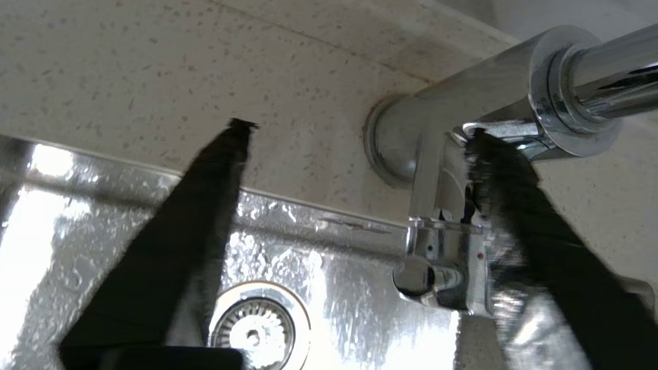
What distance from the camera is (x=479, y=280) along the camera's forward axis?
0.167 m

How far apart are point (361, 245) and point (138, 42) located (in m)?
0.310

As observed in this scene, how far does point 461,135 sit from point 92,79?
16.2cm

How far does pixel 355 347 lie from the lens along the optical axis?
45.3cm

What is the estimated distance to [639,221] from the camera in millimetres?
299

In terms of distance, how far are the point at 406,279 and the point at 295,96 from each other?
0.109 meters

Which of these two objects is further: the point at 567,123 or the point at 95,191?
the point at 95,191

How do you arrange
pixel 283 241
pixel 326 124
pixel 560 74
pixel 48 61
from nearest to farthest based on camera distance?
pixel 560 74, pixel 48 61, pixel 326 124, pixel 283 241

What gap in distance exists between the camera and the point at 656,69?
0.382ft

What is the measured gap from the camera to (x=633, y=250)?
297 mm

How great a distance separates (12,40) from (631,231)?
0.375 metres

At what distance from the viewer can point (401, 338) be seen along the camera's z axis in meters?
0.472

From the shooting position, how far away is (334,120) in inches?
9.06

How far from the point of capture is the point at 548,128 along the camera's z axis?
0.144 meters

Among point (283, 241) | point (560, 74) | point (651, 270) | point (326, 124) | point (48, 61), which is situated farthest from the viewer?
point (283, 241)

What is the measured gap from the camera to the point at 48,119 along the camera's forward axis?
177mm

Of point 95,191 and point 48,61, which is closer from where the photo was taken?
point 48,61

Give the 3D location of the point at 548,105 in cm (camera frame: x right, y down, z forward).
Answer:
(7.3, -2.7, 14.3)

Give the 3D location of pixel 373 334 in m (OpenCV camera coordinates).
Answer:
(0.047, 0.160, 0.461)

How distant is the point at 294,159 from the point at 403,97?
0.072 meters

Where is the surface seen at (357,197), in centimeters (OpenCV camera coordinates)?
(1.5, 0.7, 23.7)

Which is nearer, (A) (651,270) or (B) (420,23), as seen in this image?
(B) (420,23)
